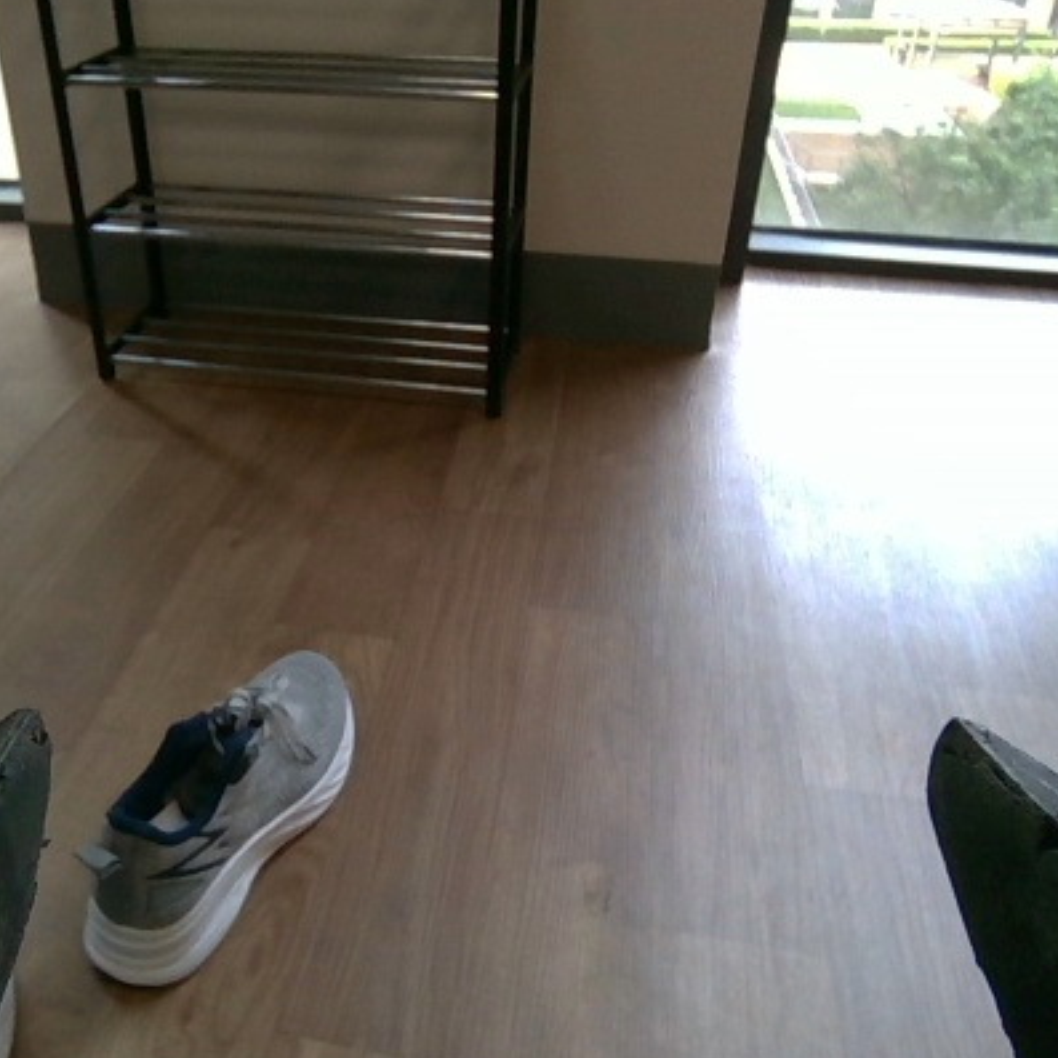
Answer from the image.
What's the grasp width for the sneaker at 246,774, in cm? Return JSON.
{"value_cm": 9.3}
checking depth order, the rack or the sneaker at 246,774 nearer the camera? Return JSON.
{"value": "sneaker"}
Okay, and how long is the sneaker at 246,774, in cm? Return JSON.
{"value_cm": 24.6}
